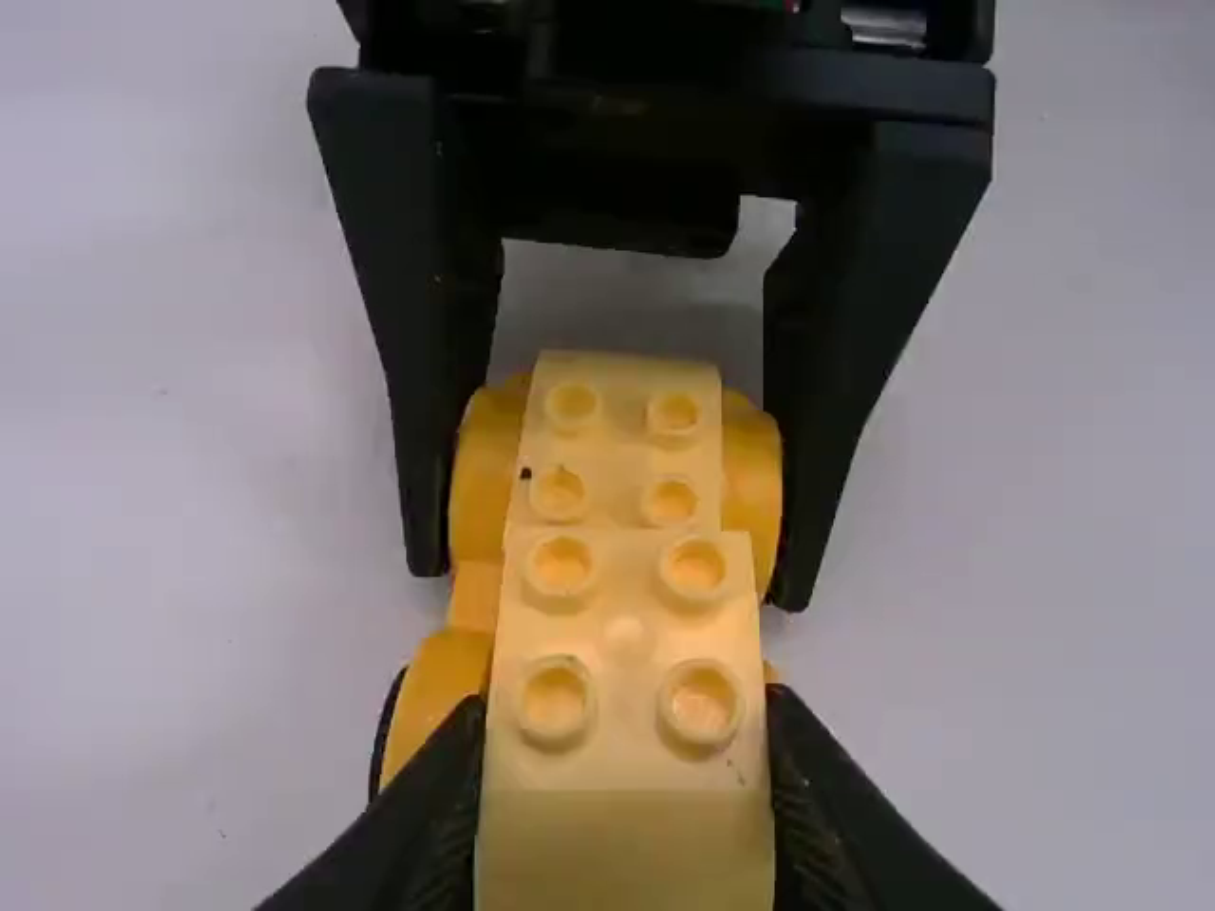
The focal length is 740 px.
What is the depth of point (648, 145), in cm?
13.0
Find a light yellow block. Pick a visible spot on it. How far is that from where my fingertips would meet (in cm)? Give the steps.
Where the fingertips would meet: pixel (627, 731), depth ~ 9.5 cm
Light yellow block: pixel (627, 744), depth ~ 8.3 cm
Forward = object depth - fingertip depth = 8.3 - 9.5 = -1.2 cm
Right of the fingertips ~ 0.0 cm
Down from the fingertips ~ -0.3 cm
Total distance = sqrt(forward**2 + right**2 + down**2) = sqrt((-1.2)**2 + 0.0**2 + (-0.3)**2) = 1.2 cm
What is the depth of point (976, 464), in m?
0.165
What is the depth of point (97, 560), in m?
0.144
